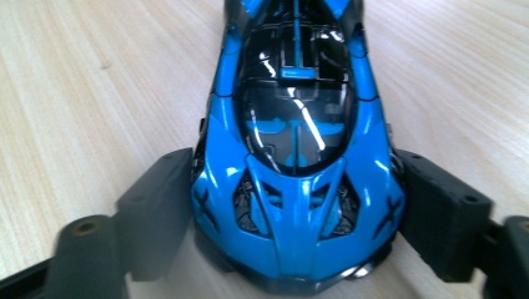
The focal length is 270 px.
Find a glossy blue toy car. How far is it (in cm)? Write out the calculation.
Location: (298, 196)
Endpoints: (197, 147), (391, 147)
Size in pixels = 391 - 197 = 194 px
Physical size ≈ 5.7 cm
Distance from the camera = focal length * physical size / size in pixels = 270 * 5.7 / 194 = 7.9 cm
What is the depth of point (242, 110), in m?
0.08
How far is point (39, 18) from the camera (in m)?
0.17
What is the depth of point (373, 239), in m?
0.07
